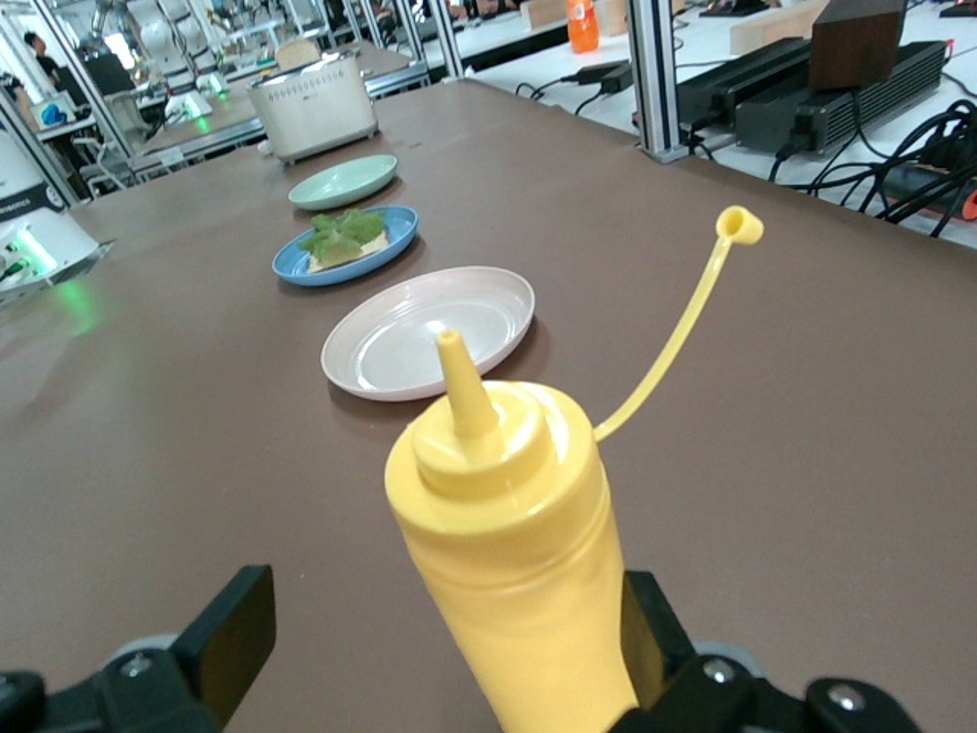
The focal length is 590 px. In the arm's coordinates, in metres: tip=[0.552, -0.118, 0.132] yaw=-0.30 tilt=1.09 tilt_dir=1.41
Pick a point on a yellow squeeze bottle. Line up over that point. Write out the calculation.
Yellow squeeze bottle: pixel (496, 481)
Where the gripper would land: (453, 584)
Gap right in the image ≈ 0.021 m
Gap up in the image ≈ 0.002 m
Image right, in the arm's axes = (cos(yaw), sin(yaw)) = (cos(-0.30), sin(-0.30)) = (0.955, -0.296)
Image up, in the arm's axes = (-sin(yaw), cos(yaw)) = (0.296, 0.955)
Move = gap right × image right + gap up × image up = 0.021 × (0.955, -0.296) + 0.002 × (0.296, 0.955) = (0.021, -0.004) m
Goal = tip + move = (0.552, -0.118) + (0.021, -0.004) = (0.573, -0.122) m
Length of the move = √(0.021² + (-0.004)²) = 0.021 m
Lined up to begin with (within 0.02 m)? 0.021 ≥ 0.02, so no
